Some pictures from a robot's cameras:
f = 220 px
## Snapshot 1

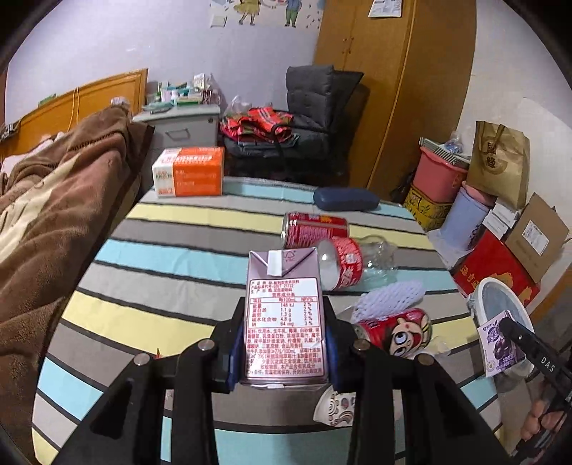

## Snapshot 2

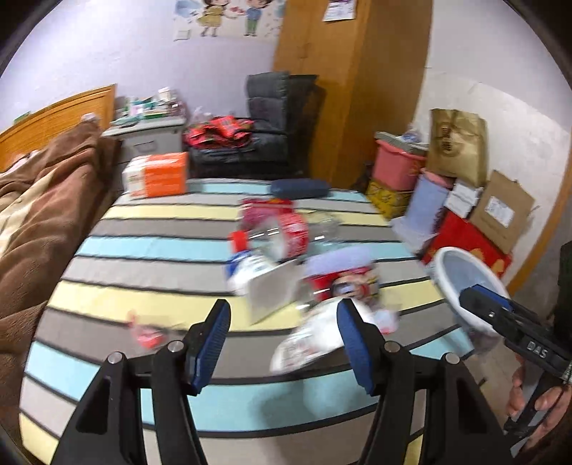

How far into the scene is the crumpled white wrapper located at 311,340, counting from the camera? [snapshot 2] 5.7 inches.
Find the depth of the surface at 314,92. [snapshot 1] 28.3 inches.
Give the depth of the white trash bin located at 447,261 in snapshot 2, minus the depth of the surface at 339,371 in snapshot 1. 13.2 inches.
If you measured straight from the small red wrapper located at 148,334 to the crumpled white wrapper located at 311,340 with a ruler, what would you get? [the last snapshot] 5.7 inches.
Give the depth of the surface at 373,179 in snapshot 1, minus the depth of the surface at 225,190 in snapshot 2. 17.4 inches.
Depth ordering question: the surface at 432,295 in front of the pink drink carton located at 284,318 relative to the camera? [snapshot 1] No.
